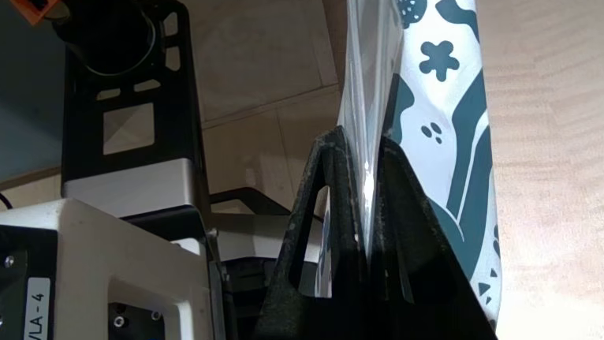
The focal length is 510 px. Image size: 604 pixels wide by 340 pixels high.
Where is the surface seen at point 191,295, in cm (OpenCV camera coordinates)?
(-9.5, 10.7, 44.0)

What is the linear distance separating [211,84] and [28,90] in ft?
1.416

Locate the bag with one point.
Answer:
(444, 83)

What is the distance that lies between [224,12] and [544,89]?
1184mm

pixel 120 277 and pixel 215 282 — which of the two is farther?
pixel 215 282

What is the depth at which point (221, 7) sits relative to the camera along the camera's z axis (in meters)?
1.391

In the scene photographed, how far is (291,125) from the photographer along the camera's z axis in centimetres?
119.7

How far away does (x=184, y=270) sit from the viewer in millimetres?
439

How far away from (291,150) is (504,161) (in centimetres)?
87.2

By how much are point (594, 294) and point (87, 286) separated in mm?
277

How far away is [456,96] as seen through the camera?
160mm

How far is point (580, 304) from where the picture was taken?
27.6 centimetres

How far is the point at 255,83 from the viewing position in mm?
1269

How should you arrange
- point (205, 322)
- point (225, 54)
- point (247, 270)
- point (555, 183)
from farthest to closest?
point (225, 54)
point (247, 270)
point (205, 322)
point (555, 183)

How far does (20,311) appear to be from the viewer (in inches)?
9.31

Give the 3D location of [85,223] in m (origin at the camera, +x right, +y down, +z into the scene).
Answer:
(-0.122, 0.030, 0.289)

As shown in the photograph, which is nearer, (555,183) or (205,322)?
(555,183)

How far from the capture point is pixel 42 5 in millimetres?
447
